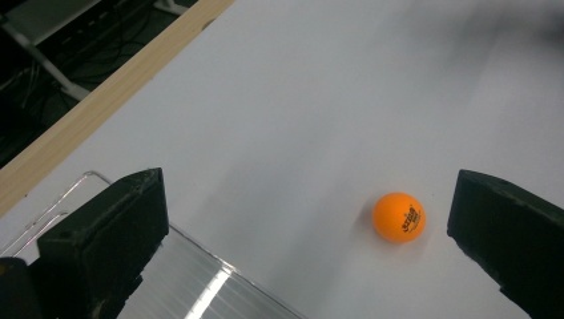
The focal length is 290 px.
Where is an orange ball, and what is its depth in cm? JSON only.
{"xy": [398, 213], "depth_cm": 21.9}
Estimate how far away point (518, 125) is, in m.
0.287
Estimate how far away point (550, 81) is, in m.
0.309
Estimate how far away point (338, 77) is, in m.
0.356
